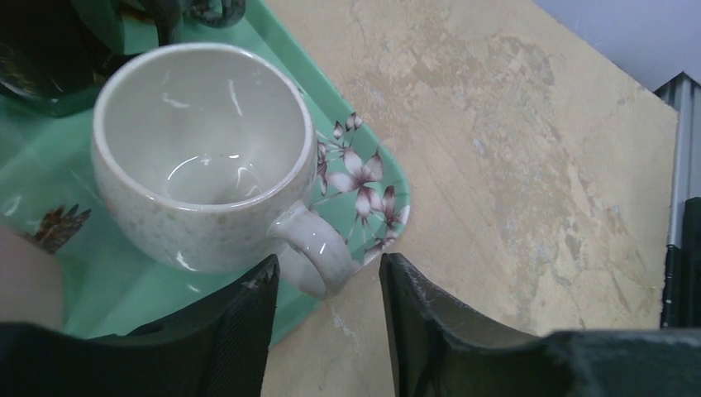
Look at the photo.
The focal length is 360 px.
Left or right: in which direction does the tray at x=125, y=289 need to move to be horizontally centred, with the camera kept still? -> right
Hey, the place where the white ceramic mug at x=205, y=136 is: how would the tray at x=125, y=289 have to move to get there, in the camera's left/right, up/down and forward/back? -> right 3.9 centimeters / up 8.0 centimeters / forward 0.6 centimeters
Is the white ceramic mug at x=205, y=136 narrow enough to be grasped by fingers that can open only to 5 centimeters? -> no
